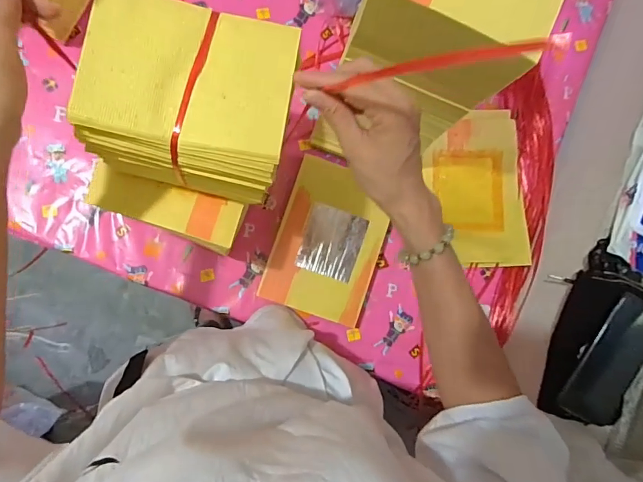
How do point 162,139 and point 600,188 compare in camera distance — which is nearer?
point 162,139

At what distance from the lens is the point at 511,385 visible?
15.00 inches

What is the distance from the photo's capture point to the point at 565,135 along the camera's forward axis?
0.776 meters

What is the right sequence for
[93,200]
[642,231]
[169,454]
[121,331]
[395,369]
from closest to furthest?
[169,454] → [93,200] → [642,231] → [395,369] → [121,331]

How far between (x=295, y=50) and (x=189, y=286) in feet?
1.328

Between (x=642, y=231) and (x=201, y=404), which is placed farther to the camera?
(x=642, y=231)

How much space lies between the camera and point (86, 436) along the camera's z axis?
0.306 meters

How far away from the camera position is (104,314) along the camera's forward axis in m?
1.273

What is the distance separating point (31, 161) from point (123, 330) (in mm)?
821

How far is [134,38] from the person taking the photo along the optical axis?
1.042 feet

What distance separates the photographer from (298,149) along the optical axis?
0.674 meters

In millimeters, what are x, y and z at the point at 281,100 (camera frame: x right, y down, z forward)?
(-32, -110, 335)

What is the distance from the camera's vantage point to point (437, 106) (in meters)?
0.540

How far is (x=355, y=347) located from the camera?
679mm

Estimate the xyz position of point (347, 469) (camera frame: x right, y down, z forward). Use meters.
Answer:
(0.015, 0.134, 0.253)

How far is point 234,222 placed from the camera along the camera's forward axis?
46.4 cm

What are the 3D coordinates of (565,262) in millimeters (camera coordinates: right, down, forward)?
(353, 31, 653)

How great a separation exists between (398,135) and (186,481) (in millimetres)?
261

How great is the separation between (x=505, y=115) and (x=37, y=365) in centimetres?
137.6

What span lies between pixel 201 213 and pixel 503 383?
1.087ft

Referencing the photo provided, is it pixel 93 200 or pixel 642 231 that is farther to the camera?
pixel 642 231

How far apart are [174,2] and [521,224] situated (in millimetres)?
610

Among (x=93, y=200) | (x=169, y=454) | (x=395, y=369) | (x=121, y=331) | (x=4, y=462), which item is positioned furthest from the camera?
(x=121, y=331)
